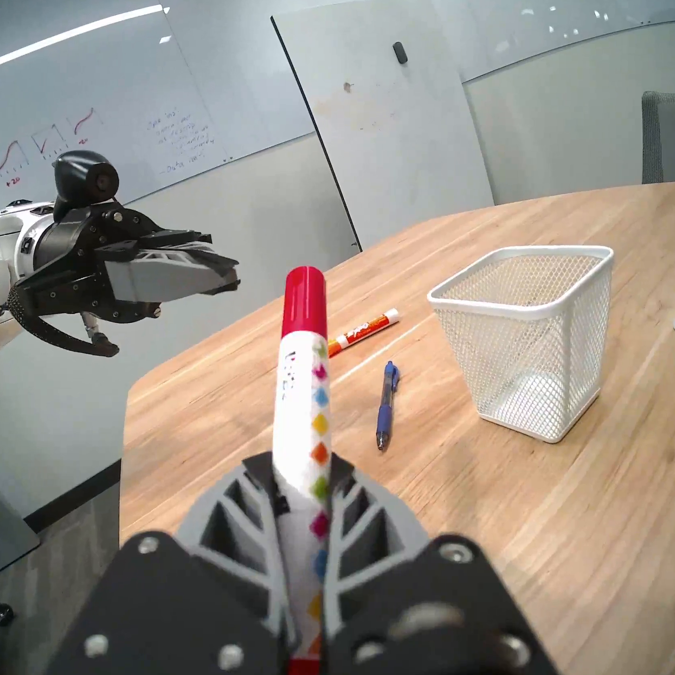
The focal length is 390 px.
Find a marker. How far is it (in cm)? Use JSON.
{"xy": [303, 382], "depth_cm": 12.3}
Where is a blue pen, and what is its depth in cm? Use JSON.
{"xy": [389, 387], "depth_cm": 38.5}
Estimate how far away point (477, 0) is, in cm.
198.5
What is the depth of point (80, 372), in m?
1.86
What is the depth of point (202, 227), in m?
2.00
